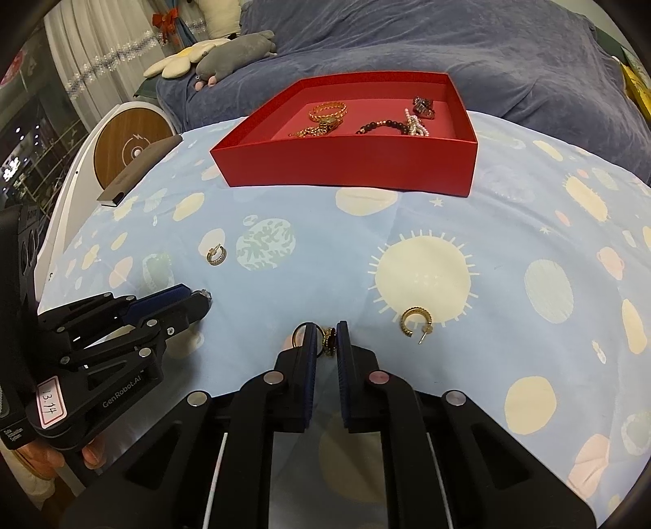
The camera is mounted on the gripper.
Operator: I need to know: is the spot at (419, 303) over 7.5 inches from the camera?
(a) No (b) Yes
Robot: (a)
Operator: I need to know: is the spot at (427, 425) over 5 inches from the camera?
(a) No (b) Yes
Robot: (a)
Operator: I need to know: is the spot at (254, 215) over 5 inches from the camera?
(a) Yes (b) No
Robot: (a)
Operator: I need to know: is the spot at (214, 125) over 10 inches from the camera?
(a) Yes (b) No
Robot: (a)
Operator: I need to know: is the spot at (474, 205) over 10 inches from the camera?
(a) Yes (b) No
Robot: (b)
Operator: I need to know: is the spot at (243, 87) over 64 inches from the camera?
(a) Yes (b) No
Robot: (b)
